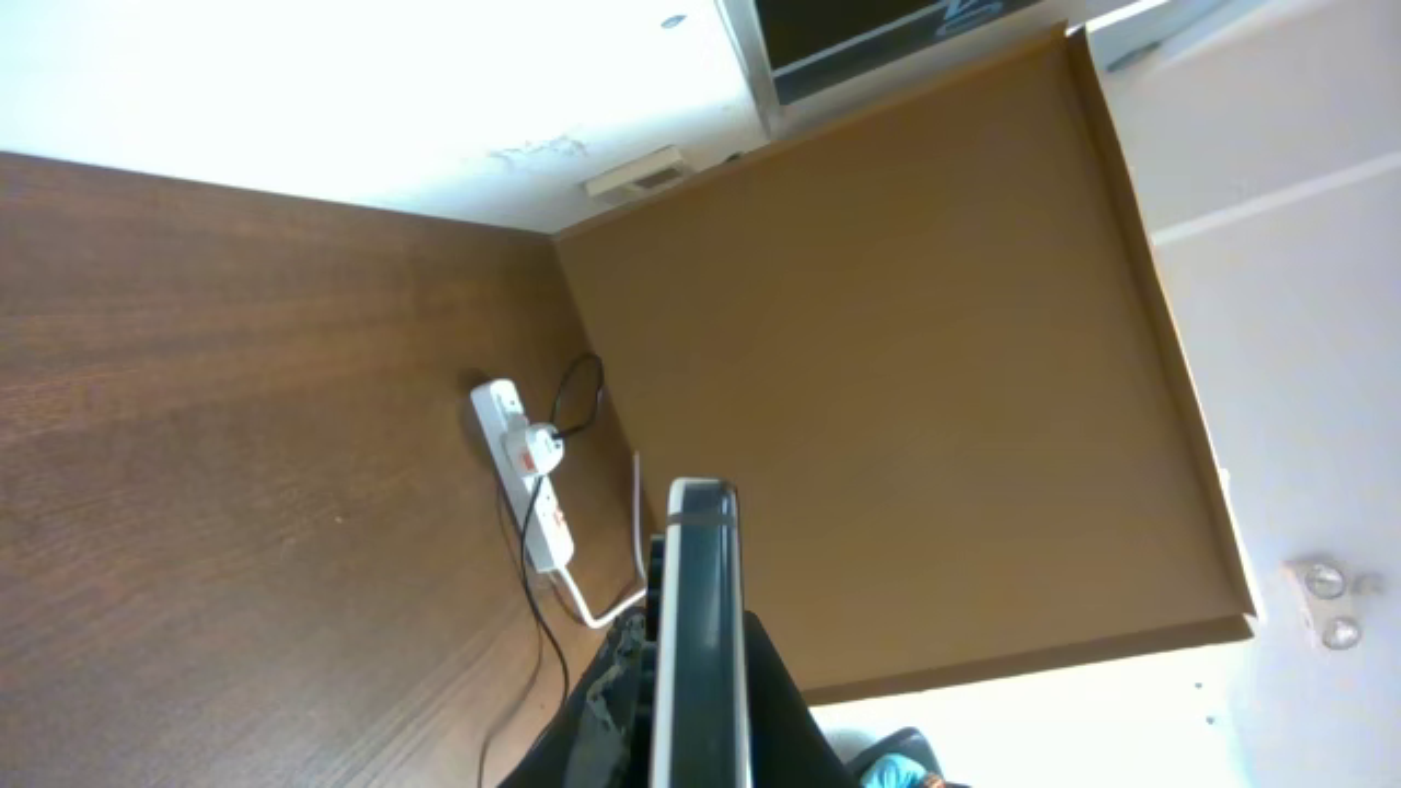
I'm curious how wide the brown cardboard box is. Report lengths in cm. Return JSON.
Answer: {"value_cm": 78.6}
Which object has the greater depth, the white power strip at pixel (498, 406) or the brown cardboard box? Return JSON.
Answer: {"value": "brown cardboard box"}
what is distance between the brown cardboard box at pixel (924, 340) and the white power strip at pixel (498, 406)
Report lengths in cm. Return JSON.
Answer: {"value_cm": 61.5}
